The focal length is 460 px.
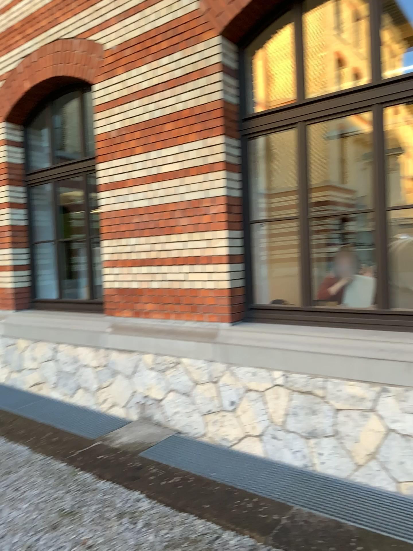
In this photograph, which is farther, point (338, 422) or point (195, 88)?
point (195, 88)

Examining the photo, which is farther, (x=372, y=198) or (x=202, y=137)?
(x=202, y=137)

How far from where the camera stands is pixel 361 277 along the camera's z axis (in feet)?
12.6

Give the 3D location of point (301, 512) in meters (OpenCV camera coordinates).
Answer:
(0.56, 1.43, 2.69)

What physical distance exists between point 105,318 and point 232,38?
9.37ft

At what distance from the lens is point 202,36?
3828mm

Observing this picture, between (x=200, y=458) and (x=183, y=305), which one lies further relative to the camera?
(x=183, y=305)

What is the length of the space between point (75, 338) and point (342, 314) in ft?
9.21

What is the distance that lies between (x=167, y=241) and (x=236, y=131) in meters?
1.13

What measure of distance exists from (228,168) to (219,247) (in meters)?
0.66

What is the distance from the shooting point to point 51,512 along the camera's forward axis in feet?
9.27

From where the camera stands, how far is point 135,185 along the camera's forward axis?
171 inches

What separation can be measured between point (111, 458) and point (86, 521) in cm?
75

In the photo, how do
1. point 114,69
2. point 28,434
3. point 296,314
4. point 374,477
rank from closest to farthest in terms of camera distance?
point 374,477 < point 296,314 < point 28,434 < point 114,69

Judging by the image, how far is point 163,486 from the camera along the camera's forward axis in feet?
10.0

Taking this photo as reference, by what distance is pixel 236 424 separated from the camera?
3.65 meters

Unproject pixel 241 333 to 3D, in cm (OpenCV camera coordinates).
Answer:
(28, 51, 365)

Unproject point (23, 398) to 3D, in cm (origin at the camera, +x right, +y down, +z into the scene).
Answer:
(-190, 135, 477)

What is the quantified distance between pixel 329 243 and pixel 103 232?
224 centimetres

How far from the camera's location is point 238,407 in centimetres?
363

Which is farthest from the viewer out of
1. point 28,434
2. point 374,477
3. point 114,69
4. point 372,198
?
point 114,69

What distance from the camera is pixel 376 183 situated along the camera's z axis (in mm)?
3275

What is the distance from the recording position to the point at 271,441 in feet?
11.3
